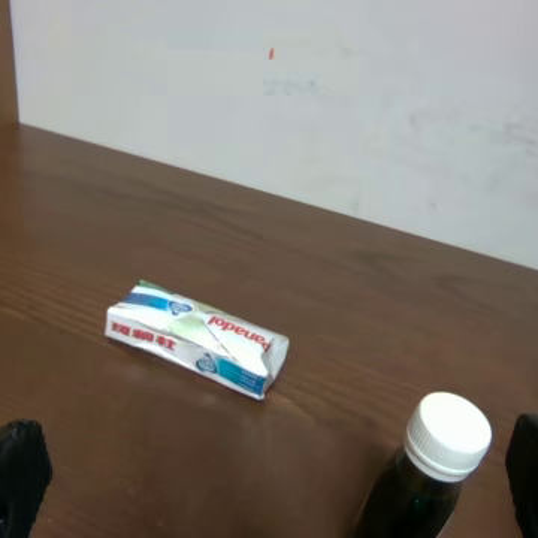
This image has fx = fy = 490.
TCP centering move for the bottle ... Right 5.9 centimetres, down 9.1 centimetres
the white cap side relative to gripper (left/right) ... Right
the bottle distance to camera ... 19.1 centimetres
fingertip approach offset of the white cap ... 6.7 centimetres
